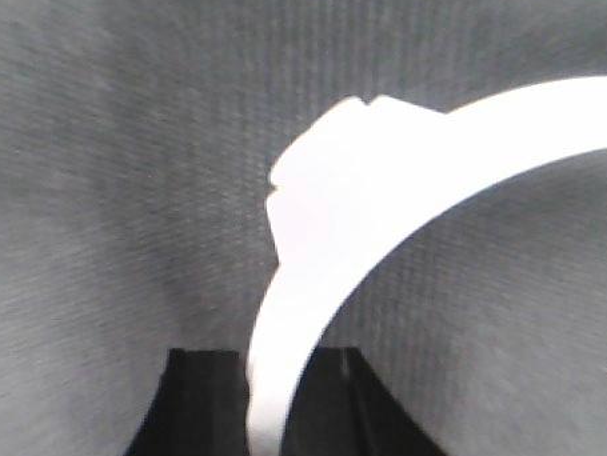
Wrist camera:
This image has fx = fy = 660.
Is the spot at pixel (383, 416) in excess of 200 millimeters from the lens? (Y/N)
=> N
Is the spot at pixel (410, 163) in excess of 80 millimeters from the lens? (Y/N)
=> Y
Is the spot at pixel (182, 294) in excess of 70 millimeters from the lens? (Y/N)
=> Y
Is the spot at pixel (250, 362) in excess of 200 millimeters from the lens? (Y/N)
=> N
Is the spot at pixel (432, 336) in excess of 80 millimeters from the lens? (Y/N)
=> Y
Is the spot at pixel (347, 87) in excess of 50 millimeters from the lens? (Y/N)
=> Y
